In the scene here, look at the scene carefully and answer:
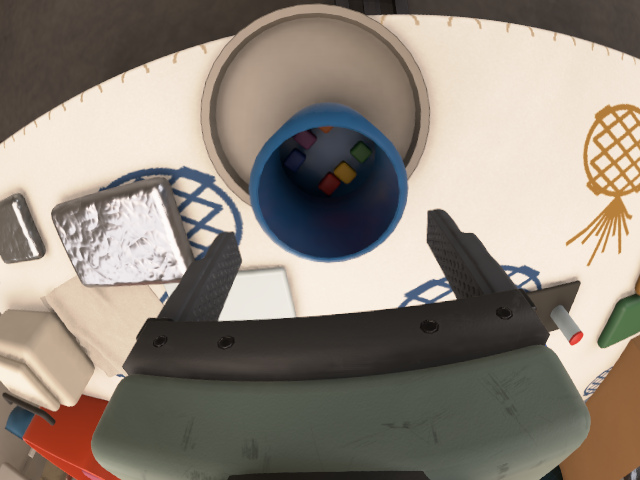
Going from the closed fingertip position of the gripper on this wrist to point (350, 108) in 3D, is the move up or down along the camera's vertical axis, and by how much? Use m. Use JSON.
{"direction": "up", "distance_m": 0.116}

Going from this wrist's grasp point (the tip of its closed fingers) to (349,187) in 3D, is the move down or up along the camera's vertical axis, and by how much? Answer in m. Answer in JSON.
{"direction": "up", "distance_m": 0.053}

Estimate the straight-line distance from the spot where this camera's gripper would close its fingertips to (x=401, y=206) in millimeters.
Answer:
58

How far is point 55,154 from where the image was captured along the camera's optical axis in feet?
0.979

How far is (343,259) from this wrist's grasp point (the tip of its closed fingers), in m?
0.051

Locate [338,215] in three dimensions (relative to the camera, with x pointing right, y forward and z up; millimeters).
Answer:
(17, 281, 23)

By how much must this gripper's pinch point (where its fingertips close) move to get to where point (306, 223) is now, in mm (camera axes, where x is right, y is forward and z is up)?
(-18, 97, 12)

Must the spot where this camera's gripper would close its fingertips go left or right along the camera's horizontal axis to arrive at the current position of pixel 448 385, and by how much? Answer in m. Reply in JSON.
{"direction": "right", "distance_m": 0.019}

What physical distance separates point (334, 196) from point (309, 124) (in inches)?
6.24

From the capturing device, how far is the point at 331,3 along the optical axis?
788 mm

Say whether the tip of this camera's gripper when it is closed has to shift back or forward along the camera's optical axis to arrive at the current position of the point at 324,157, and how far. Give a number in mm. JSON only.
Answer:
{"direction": "forward", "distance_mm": 139}

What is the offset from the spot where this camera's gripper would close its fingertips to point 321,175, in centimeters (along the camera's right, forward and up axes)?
(-0.5, 14.9, 6.5)

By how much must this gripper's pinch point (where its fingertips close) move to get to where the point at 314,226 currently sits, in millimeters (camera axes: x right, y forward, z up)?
(-11, 97, 10)

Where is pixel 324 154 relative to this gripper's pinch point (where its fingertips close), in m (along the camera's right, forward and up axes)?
(-0.002, 0.138, 0.085)

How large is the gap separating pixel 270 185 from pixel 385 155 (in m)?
0.098

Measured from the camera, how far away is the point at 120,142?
0.297 m

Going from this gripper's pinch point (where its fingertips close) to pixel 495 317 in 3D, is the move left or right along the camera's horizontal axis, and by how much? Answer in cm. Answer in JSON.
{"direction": "right", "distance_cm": 3.8}

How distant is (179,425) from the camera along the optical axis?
0.050m

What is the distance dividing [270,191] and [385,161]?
9.9 centimetres

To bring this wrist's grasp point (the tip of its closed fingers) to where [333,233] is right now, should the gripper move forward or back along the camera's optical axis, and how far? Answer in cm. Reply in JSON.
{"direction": "forward", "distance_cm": 8.8}
